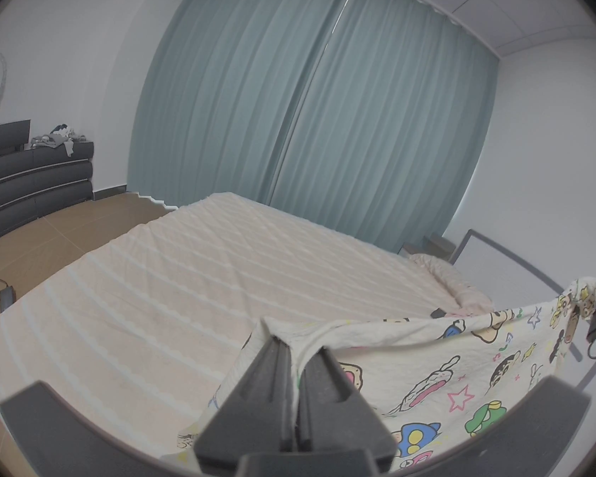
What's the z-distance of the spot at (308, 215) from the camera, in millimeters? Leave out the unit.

1547

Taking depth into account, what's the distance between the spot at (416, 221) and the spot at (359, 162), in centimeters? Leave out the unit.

81.8

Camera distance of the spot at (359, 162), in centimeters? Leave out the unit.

136.4

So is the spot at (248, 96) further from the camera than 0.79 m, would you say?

yes

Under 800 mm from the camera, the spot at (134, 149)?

no

